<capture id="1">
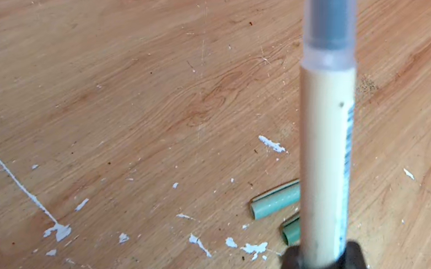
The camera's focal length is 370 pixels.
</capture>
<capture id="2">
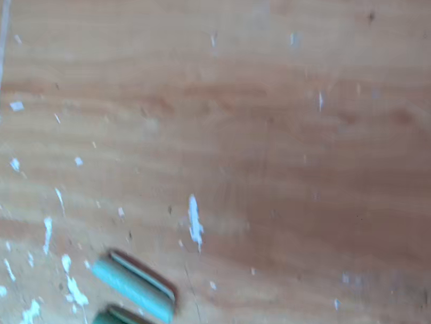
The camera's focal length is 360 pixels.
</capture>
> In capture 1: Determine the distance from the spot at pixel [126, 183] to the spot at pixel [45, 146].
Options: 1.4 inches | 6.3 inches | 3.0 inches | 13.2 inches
3.0 inches
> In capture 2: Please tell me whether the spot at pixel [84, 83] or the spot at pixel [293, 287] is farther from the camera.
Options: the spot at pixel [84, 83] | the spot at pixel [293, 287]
the spot at pixel [84, 83]
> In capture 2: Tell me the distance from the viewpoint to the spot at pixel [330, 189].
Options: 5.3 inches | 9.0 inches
9.0 inches
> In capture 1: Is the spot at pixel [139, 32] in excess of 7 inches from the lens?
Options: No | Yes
Yes
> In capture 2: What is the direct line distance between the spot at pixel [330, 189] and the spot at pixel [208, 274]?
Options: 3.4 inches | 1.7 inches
3.4 inches
